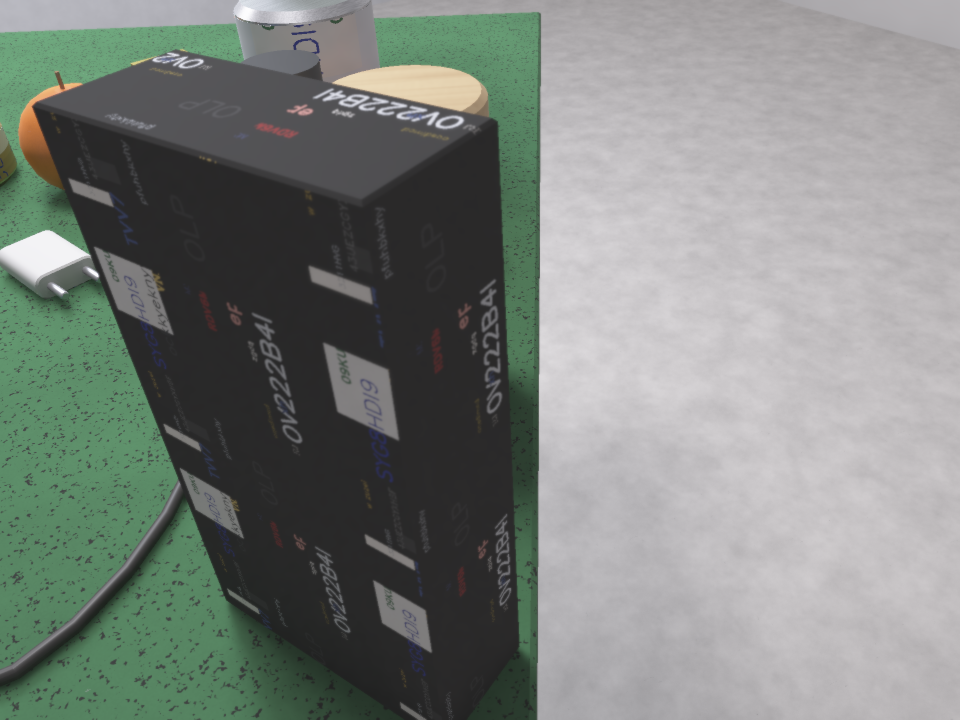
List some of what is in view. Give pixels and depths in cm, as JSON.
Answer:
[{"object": "box", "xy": [317, 353], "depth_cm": 16.0}]

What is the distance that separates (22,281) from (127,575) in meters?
0.220

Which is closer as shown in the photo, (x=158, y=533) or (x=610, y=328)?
(x=158, y=533)

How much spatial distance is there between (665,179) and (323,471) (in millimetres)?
1999

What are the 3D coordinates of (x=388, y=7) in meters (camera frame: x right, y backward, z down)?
(-0.369, -3.382, -1.422)

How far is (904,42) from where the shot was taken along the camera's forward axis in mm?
2742

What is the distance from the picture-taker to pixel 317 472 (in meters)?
0.187

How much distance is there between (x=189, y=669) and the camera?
0.256 m

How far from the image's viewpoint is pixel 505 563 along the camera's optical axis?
0.736 ft

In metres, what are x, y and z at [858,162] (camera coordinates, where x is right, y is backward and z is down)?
(0.940, -2.082, -0.491)

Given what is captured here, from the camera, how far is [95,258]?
193 mm

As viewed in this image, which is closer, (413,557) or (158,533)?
(413,557)

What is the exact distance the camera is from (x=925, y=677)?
100.6 centimetres

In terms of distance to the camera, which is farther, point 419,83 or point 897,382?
point 897,382

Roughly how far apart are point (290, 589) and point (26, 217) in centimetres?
37.5

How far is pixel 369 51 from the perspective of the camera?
1.337ft

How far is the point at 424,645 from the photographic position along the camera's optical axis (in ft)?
0.668

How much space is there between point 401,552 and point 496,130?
0.092m
